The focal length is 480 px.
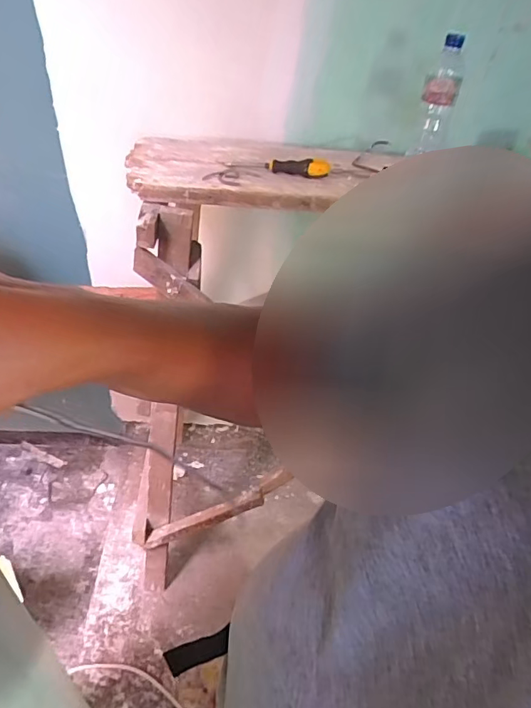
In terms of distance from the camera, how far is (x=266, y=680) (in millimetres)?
323

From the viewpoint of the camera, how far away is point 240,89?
113.2 cm

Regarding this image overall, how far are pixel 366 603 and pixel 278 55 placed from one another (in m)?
1.08

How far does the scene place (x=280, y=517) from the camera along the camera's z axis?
1601mm

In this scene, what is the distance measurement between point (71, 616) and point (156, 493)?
624 mm

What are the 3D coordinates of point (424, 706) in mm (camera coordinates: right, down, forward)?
(72, 159, 219)

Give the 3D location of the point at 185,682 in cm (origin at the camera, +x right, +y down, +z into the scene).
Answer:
(-20.1, 82.1, 121.1)

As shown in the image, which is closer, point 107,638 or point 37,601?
point 107,638

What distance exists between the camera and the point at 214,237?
3.979 ft

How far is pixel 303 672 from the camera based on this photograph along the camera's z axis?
0.30m

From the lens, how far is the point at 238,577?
1400 millimetres

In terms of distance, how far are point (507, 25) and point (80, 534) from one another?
5.924ft

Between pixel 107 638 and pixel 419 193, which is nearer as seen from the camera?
pixel 419 193

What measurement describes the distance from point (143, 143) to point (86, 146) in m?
0.31

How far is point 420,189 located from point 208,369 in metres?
0.71

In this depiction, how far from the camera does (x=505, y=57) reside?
3.347 feet

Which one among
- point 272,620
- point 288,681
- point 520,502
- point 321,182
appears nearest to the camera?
point 520,502

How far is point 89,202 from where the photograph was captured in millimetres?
1243

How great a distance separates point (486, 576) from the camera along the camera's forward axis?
21.6 cm

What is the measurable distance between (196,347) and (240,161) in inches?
27.81

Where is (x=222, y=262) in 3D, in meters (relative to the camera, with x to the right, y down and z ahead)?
(-0.116, -0.246, 1.310)

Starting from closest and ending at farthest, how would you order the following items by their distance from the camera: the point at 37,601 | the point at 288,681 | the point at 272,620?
the point at 288,681, the point at 272,620, the point at 37,601

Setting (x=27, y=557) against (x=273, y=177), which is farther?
(x=27, y=557)
